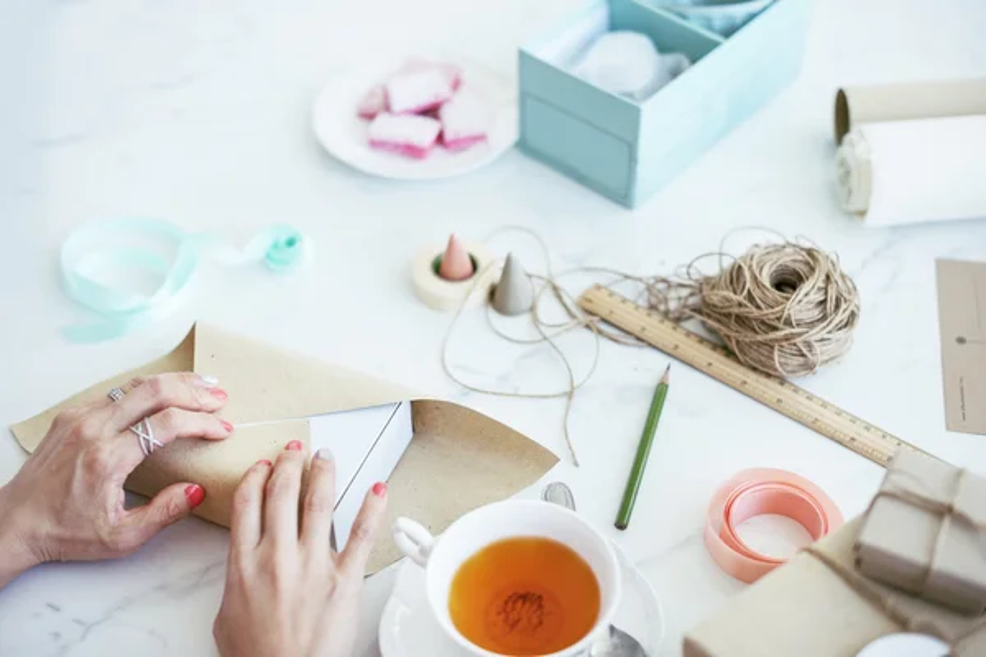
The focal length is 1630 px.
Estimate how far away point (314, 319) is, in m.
1.05
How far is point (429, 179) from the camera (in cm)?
113.8
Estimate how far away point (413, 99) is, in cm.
115.6
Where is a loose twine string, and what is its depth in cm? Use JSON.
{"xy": [732, 303], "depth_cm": 100.1}
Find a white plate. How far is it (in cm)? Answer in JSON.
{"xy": [396, 166], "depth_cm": 113.4}
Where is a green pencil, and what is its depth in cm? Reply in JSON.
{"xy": [643, 452], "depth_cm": 95.5}
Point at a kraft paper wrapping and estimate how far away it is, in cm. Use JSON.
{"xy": [317, 388], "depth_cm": 94.2}
